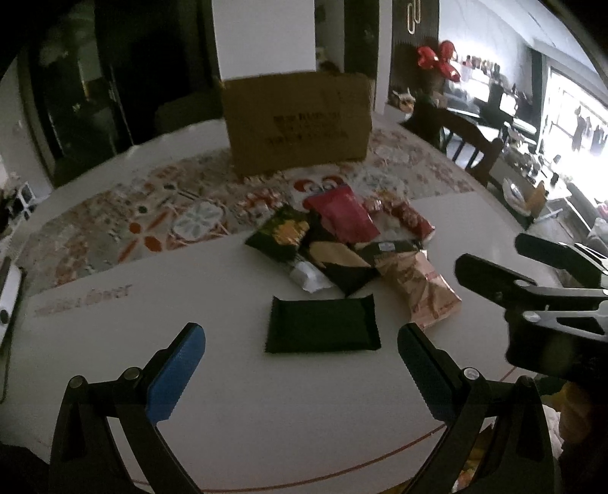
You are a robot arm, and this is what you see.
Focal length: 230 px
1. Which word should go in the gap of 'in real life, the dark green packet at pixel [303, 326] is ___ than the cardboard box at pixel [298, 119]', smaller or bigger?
smaller
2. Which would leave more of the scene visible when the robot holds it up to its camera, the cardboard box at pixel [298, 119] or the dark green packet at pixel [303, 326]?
the dark green packet
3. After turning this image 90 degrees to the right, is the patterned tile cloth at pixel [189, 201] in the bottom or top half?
top
